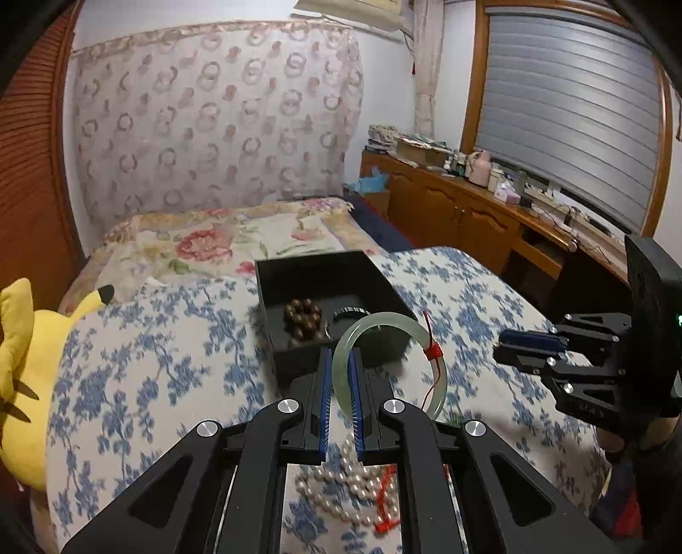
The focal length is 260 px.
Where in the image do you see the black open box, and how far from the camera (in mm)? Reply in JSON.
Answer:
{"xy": [371, 268], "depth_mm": 296}

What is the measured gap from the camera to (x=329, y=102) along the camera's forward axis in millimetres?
1683

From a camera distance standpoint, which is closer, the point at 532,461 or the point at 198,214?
the point at 532,461

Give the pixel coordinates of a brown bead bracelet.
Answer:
(304, 322)

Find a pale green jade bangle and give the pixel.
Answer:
(424, 341)

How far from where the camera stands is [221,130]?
1500mm

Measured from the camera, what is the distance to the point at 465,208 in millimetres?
1355

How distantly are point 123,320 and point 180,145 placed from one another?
1809 mm

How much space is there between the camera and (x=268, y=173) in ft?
6.148

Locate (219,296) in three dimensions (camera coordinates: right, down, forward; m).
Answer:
(-0.152, 0.008, 0.306)

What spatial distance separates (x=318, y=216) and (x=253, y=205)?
3.221 feet

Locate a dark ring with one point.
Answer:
[350,313]

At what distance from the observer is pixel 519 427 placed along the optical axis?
0.631 ft

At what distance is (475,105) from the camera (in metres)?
1.407

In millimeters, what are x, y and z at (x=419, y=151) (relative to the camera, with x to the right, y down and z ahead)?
(538, -944, 1556)

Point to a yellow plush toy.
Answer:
[25,375]

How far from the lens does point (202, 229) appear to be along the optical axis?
1.067 meters

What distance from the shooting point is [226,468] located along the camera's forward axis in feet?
0.202

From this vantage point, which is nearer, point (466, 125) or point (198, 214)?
point (198, 214)

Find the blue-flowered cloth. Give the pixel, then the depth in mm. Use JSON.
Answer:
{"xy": [127, 375], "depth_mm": 191}

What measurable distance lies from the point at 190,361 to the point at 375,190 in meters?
1.873

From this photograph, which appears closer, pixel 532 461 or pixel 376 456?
pixel 376 456

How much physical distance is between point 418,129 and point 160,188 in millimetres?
2079
